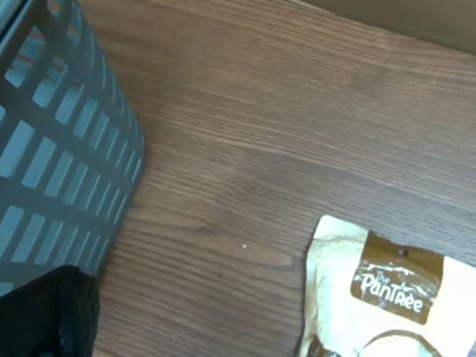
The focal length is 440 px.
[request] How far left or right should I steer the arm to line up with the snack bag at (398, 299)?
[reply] 8 centimetres right
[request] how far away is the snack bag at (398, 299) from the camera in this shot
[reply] ~36 centimetres
